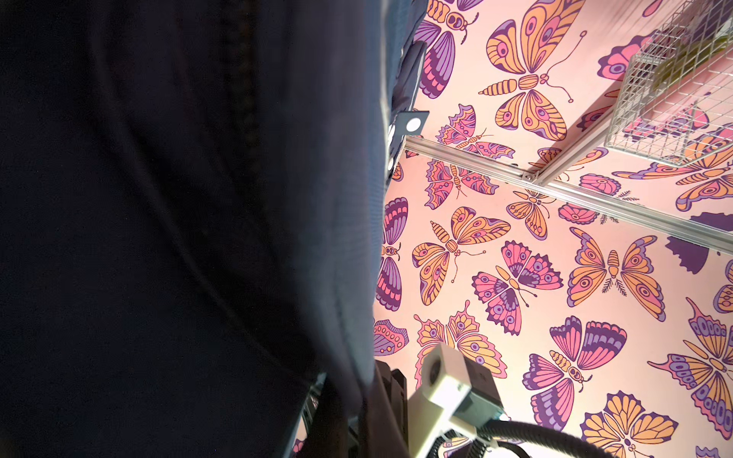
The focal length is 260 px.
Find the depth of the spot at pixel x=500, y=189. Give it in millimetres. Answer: 785
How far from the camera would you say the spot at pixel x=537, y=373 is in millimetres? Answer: 662
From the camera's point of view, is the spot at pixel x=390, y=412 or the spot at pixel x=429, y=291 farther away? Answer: spot at pixel x=429, y=291
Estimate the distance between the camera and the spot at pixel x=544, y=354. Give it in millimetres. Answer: 669
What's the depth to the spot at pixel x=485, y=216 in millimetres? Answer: 775
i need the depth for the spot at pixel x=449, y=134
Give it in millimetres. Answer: 755
